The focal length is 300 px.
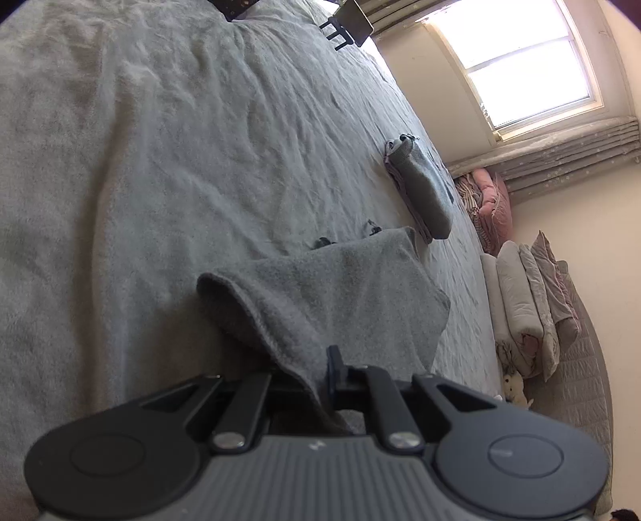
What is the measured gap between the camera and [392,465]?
0.174 feet

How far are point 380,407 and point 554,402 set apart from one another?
179.8 centimetres

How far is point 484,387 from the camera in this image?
0.731 m

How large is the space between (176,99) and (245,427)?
189 millimetres

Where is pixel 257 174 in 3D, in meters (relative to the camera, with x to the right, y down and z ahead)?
(-0.044, -0.080, 0.210)

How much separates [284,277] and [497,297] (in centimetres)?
144.2

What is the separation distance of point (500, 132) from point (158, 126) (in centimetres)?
296.8

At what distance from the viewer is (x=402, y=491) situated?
4.6cm

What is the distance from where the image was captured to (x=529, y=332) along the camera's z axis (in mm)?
1088

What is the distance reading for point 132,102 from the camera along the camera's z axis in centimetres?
11.9

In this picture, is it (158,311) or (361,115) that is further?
(361,115)

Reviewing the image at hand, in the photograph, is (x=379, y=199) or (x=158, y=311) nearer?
(x=158, y=311)

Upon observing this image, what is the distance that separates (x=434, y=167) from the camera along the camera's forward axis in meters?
0.545

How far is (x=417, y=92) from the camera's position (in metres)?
2.024

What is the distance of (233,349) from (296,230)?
11.5 centimetres

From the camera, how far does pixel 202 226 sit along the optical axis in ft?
0.502

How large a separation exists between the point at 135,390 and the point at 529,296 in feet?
5.109

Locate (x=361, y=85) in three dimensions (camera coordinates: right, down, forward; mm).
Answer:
(109, -473, 603)

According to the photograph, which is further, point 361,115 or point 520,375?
point 520,375

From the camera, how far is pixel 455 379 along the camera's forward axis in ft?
1.557

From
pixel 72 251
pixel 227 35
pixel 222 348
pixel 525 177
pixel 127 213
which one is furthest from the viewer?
pixel 525 177

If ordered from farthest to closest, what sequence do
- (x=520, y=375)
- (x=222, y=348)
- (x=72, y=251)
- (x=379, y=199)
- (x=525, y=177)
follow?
(x=525, y=177)
(x=520, y=375)
(x=379, y=199)
(x=222, y=348)
(x=72, y=251)

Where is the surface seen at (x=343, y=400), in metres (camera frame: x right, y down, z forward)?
(0.010, 0.042, 0.100)
